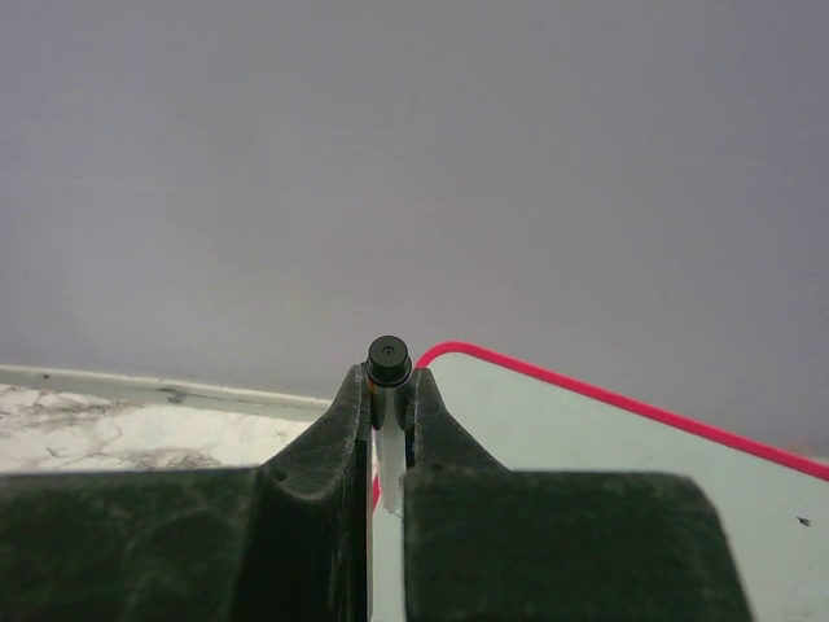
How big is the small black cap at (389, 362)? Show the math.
True span ≈ 1.2 cm
Edge pixels: (389, 336), (389, 386)
Span in pixels = 386 - 336 = 50 px
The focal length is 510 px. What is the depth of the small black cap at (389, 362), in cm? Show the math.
Distance = focal length * true span / span in pixels = 510 * 1.2 / 50 = 12.2 cm
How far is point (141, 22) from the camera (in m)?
0.41
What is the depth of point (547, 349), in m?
0.52
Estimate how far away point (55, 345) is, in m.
0.62
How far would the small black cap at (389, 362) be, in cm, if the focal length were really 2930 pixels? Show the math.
Distance = focal length * true span / span in pixels = 2930 * 1.2 / 50 = 70.3 cm
